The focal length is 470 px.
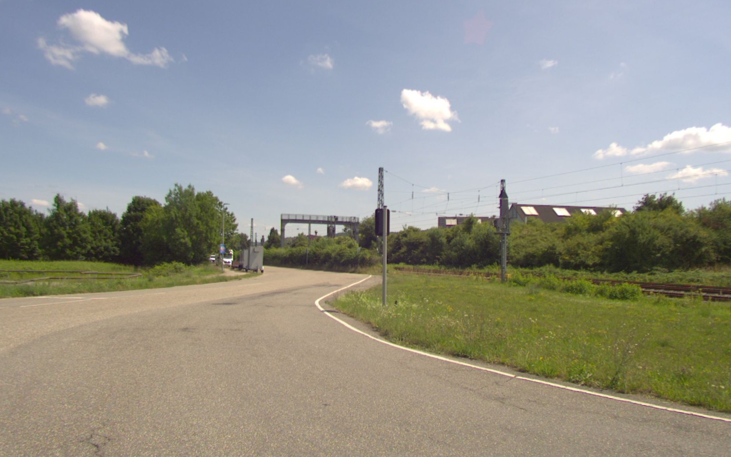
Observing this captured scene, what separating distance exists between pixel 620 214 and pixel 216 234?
152ft

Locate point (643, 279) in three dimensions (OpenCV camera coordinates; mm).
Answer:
(22470, 4030, 39170)

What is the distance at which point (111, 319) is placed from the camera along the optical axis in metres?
10.1

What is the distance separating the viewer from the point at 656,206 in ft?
182

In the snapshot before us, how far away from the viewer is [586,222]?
5580 centimetres

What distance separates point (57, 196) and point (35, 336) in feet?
234

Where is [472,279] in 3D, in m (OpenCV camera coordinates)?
(7.90, 3.70, 35.26)

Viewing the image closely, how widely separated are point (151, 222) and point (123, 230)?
63.1 feet

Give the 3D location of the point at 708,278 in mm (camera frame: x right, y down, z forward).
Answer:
(25413, 3625, 36136)

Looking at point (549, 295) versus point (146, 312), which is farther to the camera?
point (549, 295)

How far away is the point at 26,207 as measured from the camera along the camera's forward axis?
68763mm

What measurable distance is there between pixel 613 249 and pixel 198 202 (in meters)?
44.7

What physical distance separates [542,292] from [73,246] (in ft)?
217

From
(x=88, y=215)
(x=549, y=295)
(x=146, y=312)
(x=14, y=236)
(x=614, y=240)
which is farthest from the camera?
(x=88, y=215)

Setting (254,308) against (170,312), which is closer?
(170,312)

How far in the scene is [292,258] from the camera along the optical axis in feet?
235

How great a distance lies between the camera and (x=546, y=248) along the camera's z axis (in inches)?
2116

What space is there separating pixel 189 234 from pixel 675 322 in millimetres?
48690

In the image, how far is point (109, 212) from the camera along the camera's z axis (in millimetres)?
74804

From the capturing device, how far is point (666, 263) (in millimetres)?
42749

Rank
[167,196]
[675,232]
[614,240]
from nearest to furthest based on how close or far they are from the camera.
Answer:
1. [675,232]
2. [614,240]
3. [167,196]

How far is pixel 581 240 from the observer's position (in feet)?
170

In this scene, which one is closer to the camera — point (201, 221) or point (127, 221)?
point (201, 221)
